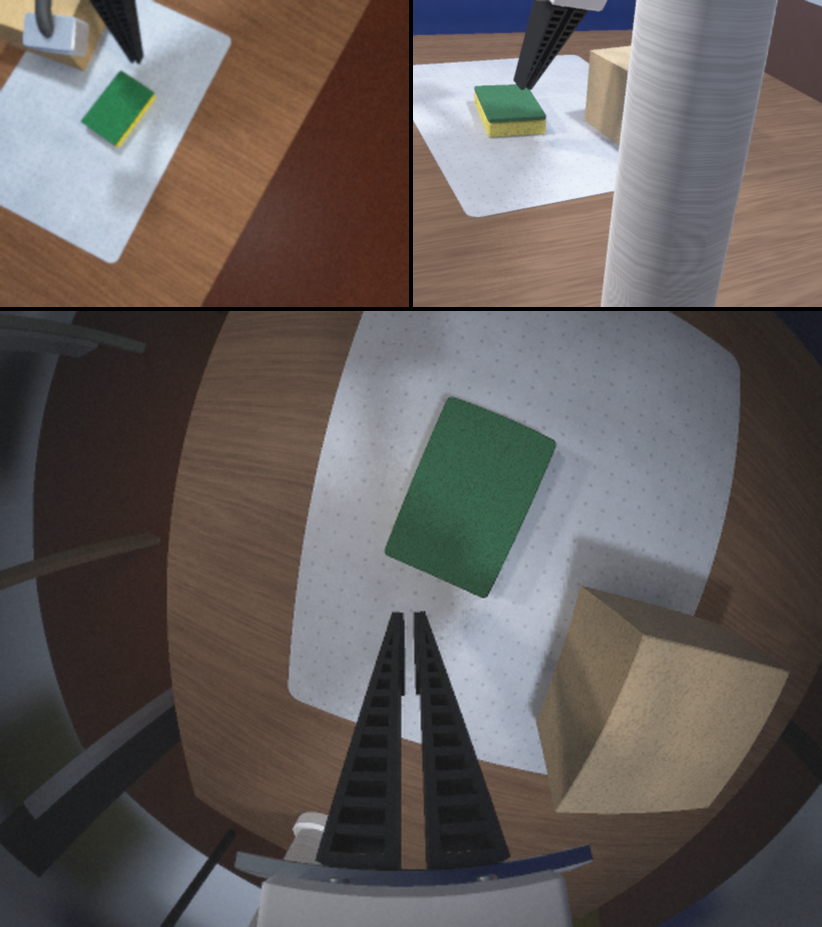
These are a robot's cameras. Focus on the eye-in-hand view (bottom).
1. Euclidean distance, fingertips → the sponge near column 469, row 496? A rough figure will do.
3 inches
